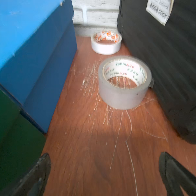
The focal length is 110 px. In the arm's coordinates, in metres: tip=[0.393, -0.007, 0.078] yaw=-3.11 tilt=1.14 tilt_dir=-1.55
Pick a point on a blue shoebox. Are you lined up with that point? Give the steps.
Blue shoebox: at (5, 42)
Spot straight below the gripper: (105, 170)
Gap right in the image: about -0.105 m
Gap up in the image: about 0.088 m
Image right, in the arm's axes = (cos(yaw), sin(yaw)) = (cos(-3.11), sin(-3.11)) = (-1.000, -0.032)
Image up, in the arm's axes = (-sin(yaw), cos(yaw)) = (0.032, -1.000)
Move = gap right * image right + gap up * image up = -0.105 * (-1.000, -0.032) + 0.088 * (0.032, -1.000) = (0.108, -0.085) m
Goal = tip + move = (0.393, -0.007) + (0.108, -0.085) = (0.501, -0.092) m
Distance to move = sqrt(0.108^2 + (-0.085)^2) = 0.137 m
Lined up (within 0.02 m)? 0.137 >= 0.02, so no
